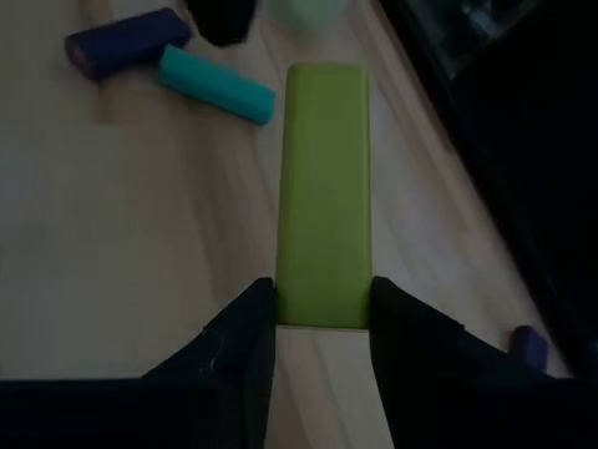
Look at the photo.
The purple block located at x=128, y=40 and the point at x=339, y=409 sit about 240 millimetres from each other.
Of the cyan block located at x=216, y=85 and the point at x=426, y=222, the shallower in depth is the cyan block located at x=216, y=85.
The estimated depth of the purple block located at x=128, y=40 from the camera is 232 millimetres.
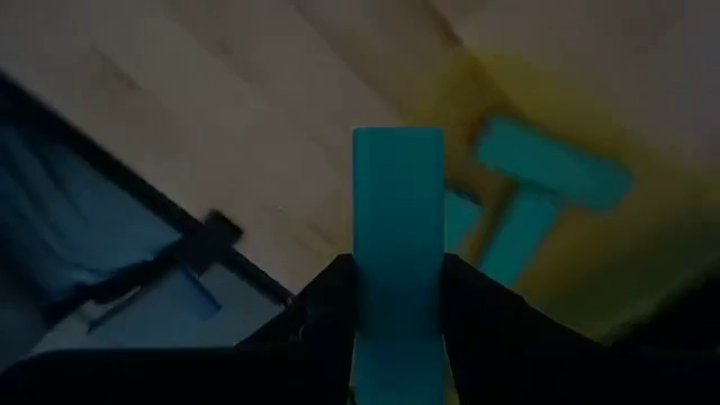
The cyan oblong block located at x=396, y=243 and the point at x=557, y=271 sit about 176 millimetres from each other.
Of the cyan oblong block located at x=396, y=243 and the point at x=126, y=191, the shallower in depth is the cyan oblong block located at x=396, y=243.
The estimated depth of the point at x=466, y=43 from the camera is 166 millimetres.
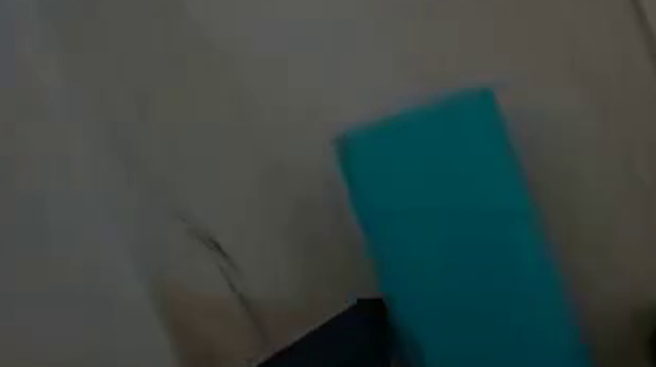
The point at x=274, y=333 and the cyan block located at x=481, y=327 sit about 37 millimetres from each other.
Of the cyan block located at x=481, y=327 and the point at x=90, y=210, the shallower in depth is the cyan block located at x=481, y=327.
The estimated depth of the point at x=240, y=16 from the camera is 119 millimetres.
